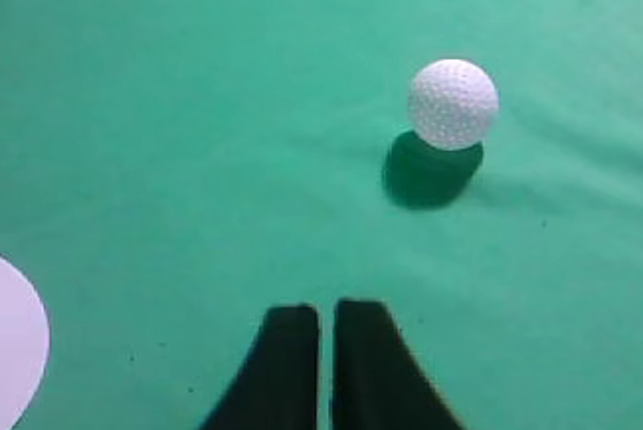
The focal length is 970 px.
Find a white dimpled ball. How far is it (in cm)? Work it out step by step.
Pixel: (452, 94)
Edges: (454, 60), (454, 149)
Apparent span = 149 - 60 = 89 px
Physical span ≈ 3.9 cm
Depth = focal length × physical span / apparent span = 970 × 3.9 / 89 = 42.5 cm
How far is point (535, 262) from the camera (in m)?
0.393
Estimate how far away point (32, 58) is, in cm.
52.5
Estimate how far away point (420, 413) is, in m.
0.091
